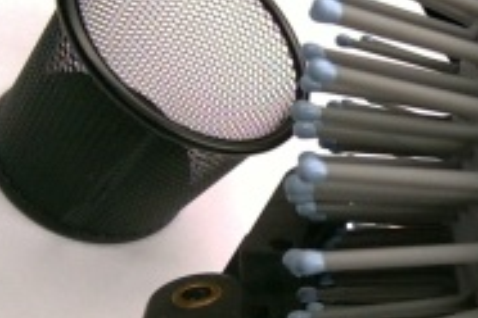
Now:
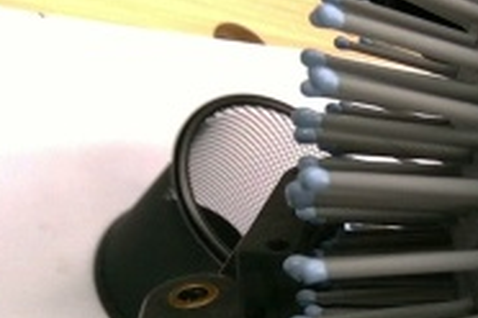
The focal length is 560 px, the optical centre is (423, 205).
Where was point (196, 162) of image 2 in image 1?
[92, 10]
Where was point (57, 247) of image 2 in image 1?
out of view
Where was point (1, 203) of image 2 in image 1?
out of view
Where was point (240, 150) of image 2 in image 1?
out of view
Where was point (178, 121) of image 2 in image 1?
out of view
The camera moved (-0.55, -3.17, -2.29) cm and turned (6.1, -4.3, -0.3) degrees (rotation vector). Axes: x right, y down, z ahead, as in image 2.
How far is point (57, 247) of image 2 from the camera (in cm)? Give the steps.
Match in image 1: out of view, so can't triangulate
Estimated depth ≈ 24.9 cm
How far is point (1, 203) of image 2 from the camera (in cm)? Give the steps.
Match in image 1: out of view, so can't triangulate
Estimated depth ≈ 24.0 cm
